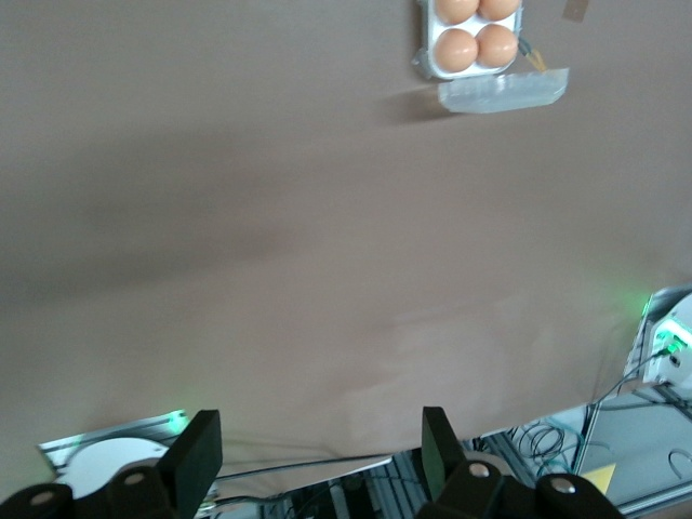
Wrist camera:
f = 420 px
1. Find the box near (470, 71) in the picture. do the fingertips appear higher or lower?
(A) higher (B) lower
(B) lower
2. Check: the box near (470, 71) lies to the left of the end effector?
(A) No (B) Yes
(A) No
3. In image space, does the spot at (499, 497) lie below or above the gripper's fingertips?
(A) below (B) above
(A) below
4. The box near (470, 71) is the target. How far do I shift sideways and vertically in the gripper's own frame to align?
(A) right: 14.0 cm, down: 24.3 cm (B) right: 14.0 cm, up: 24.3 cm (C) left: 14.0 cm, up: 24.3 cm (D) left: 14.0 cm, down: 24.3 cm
(B) right: 14.0 cm, up: 24.3 cm
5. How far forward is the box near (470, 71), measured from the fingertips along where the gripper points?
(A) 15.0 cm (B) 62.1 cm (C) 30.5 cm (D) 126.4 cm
(C) 30.5 cm
